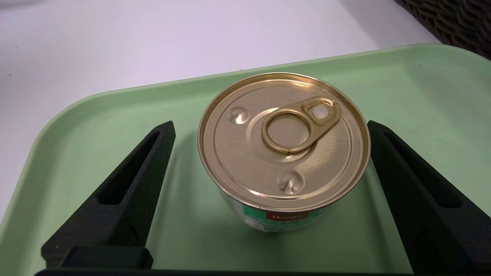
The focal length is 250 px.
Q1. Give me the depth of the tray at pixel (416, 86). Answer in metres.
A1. Estimated at 0.160m.

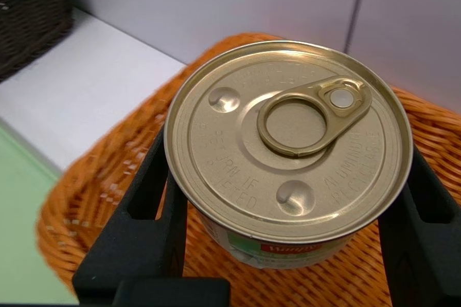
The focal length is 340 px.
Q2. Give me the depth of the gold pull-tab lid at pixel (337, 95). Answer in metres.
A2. Estimated at 0.095m.

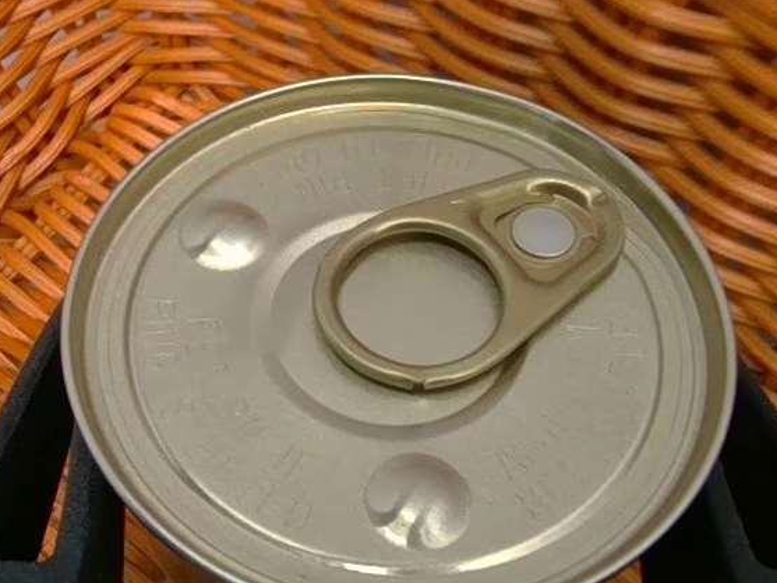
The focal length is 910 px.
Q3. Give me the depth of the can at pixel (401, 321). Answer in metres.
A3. Estimated at 0.092m.

